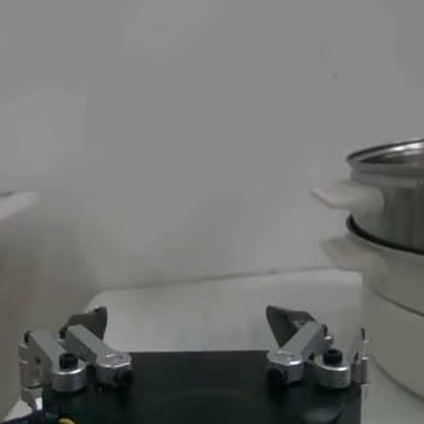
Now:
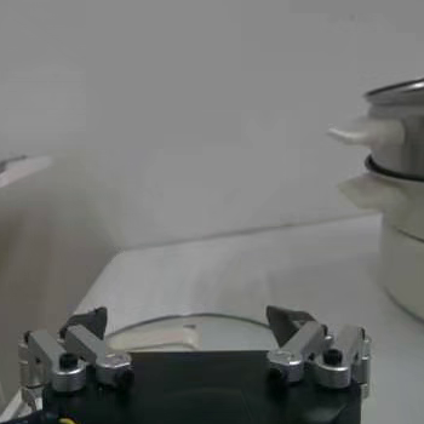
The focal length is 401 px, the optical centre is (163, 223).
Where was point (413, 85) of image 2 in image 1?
[393, 148]
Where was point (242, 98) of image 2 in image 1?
[230, 146]
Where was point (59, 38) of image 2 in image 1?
[54, 78]
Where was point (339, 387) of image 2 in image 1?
on the gripper
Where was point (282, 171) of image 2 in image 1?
[267, 218]
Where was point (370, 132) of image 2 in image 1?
[351, 198]
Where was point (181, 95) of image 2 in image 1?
[170, 139]
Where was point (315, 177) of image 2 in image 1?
[298, 226]
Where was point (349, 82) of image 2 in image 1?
[333, 137]
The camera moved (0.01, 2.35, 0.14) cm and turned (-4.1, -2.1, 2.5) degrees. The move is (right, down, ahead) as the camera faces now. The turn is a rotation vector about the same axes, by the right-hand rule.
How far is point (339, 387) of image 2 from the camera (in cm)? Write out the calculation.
Match in image 1: it moves with the camera, so can't triangulate
Depth by eye ≈ 14.8 cm
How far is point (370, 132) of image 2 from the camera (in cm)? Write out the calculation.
Match in image 1: (351, 198)
Lens distortion: small
Corrected for the turn = (351, 198) rotated by (4.1, 2.1, -2.5) degrees = (369, 160)
Shift in y = 160 - 132 = 28 px
Pixels from centre = 160 - 223 = -63 px
Depth = (focal length × move down - pixels from centre × move ahead) / shift = (401 × 2.35 - (-63) × 0.14) / 28 = (942.35 - (-8.82)) / 28 = 951.17 / 28 = 34.0 cm
